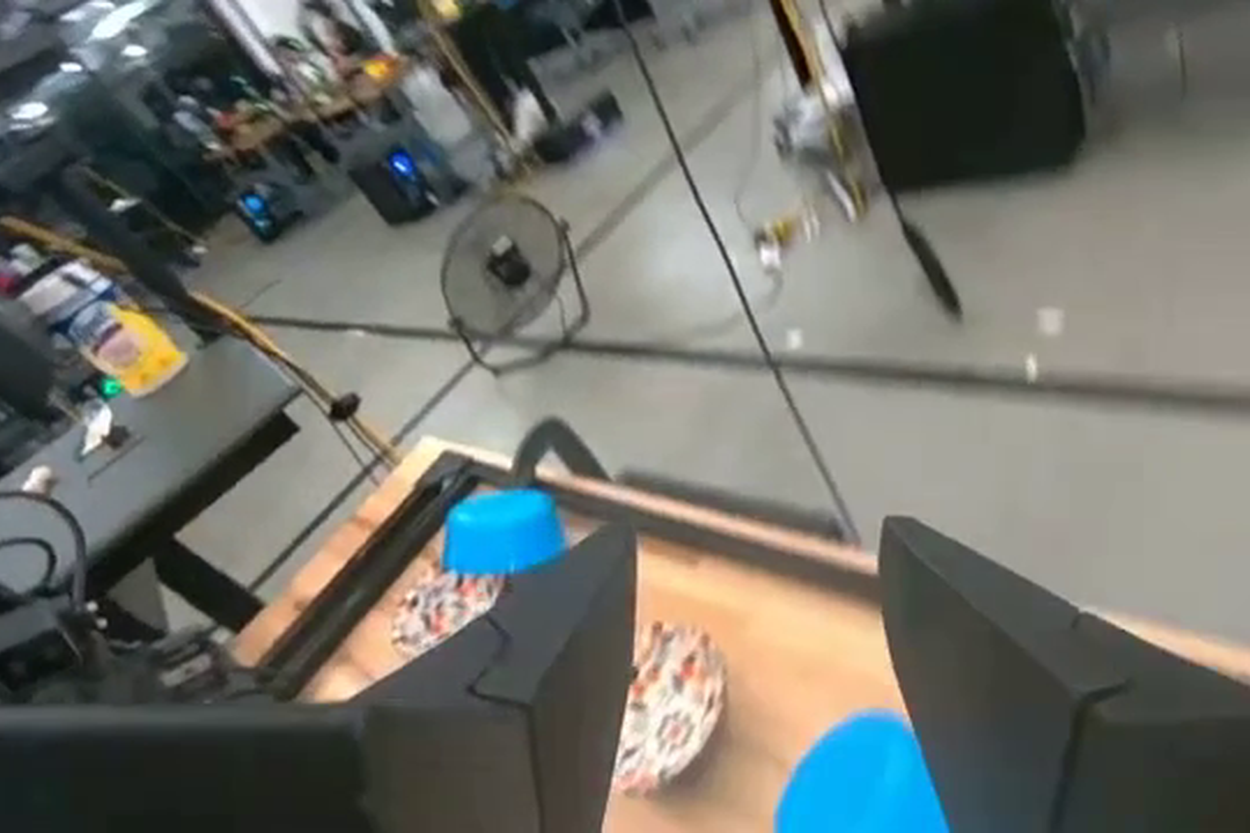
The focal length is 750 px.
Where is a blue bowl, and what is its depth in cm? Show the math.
Pixel: (505, 533)
Endpoints: (445, 533), (563, 533)
Size in the image = 563 − 445 = 118 px
True size ≈ 10.7 cm
Depth = focal length × true size ÷ size in the image = 750 × 10.7 ÷ 118 = 68.0 cm
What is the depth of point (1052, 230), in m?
2.11
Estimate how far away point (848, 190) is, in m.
2.71
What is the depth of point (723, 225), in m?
3.03
